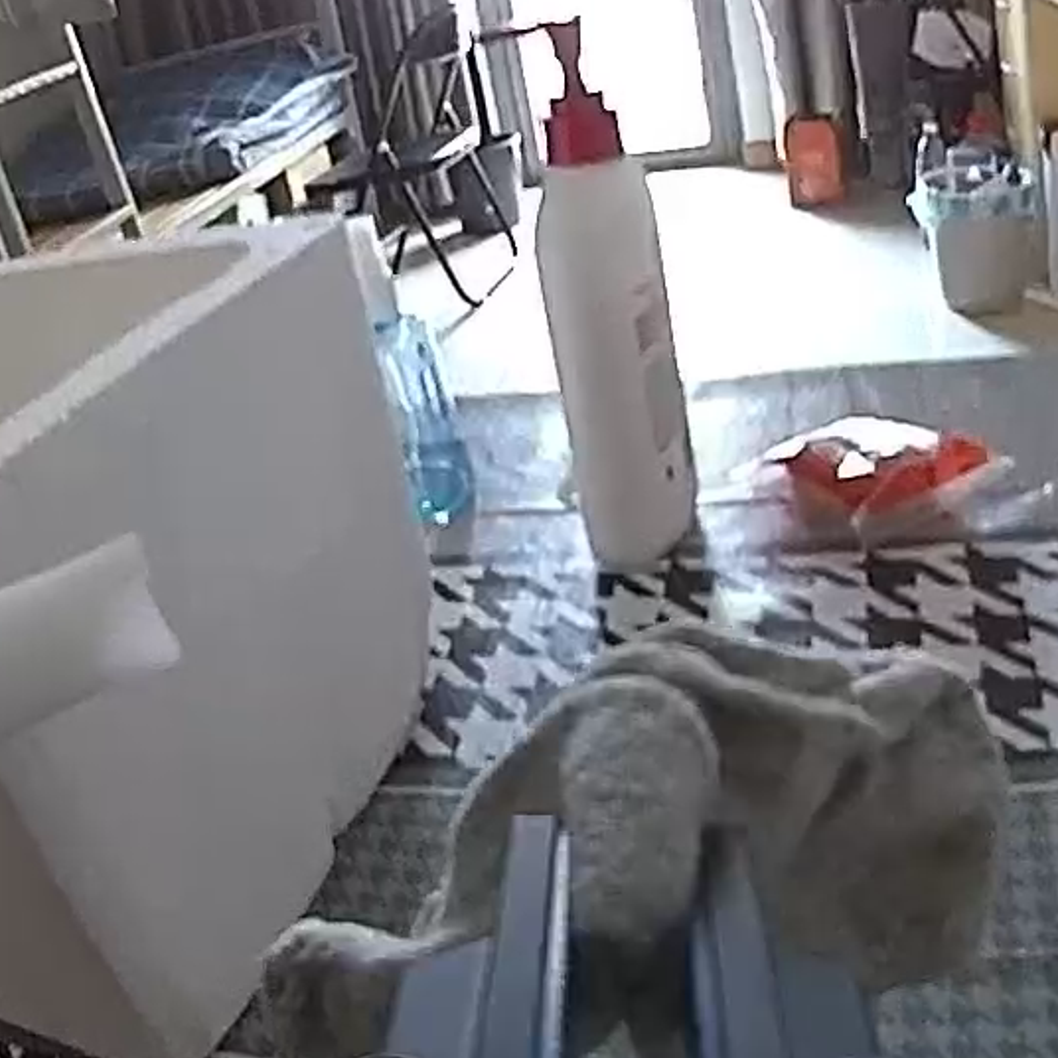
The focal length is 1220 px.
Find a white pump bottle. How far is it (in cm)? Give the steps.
Location: (614, 332)
Opposite edges: (563, 22), (647, 570)
Apparent size = sqrt((647 - 563)^2 + (570 - 22)^2) = 554 px
Physical size ≈ 19.8 cm
Distance = focal length * physical size / apparent size = 1220 * 19.8 / 554 = 43.6 cm
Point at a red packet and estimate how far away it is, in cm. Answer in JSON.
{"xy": [891, 470], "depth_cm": 43.4}
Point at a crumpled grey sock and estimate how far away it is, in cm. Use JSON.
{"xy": [782, 786], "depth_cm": 12.1}
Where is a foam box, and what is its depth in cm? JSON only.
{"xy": [277, 555], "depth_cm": 30.0}
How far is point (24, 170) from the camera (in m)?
3.009
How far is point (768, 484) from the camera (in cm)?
48.7
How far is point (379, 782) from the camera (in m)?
0.362
